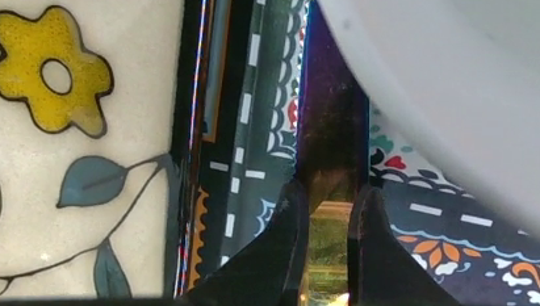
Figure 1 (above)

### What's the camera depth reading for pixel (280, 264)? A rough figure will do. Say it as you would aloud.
four inches

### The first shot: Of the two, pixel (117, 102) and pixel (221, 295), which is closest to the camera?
pixel (221, 295)

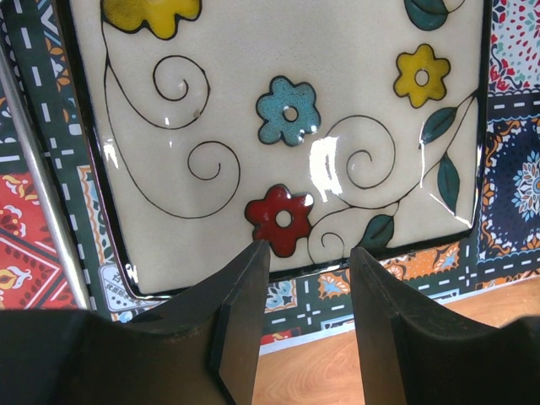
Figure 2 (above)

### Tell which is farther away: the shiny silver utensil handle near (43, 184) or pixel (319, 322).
pixel (319, 322)

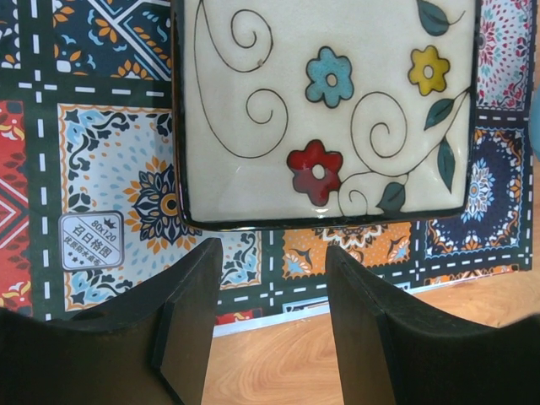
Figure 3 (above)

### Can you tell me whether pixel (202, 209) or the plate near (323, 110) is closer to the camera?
pixel (202, 209)

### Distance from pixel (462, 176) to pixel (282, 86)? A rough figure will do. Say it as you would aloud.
six inches

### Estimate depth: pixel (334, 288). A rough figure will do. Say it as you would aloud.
five inches

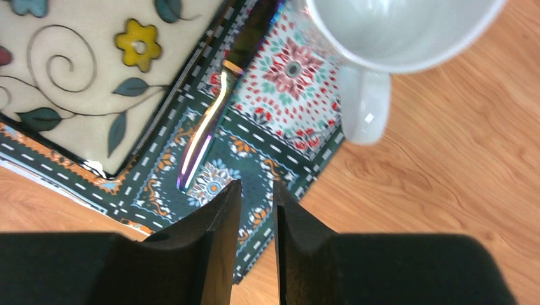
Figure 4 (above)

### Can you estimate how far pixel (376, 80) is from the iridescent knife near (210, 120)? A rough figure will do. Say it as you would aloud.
five inches

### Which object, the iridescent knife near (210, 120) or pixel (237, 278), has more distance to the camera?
pixel (237, 278)

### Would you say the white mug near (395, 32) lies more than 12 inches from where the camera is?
no

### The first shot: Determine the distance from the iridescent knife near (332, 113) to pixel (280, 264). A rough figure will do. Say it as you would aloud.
two inches

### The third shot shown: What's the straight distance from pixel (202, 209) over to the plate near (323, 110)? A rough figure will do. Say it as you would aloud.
four inches

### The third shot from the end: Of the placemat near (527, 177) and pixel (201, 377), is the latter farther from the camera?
no

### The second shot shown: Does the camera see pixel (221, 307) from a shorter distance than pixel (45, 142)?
yes

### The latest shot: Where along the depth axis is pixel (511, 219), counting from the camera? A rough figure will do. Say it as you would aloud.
ten inches

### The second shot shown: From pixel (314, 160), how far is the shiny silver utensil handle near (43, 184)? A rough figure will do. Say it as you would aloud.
five inches

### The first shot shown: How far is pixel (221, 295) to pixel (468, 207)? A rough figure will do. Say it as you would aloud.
four inches

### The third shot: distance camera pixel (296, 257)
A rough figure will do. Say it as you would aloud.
nine inches

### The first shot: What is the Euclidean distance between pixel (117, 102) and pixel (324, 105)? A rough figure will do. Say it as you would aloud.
two inches

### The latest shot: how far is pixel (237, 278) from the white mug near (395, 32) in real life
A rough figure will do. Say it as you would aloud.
nine inches

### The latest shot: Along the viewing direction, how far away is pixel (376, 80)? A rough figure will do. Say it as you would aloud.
five inches

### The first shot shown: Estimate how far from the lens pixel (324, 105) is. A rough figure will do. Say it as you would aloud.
five inches

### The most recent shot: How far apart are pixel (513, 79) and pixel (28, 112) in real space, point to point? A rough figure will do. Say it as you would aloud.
fourteen inches

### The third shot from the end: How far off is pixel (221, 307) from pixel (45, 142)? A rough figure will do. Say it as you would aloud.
six inches

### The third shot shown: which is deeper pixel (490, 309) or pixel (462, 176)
pixel (490, 309)

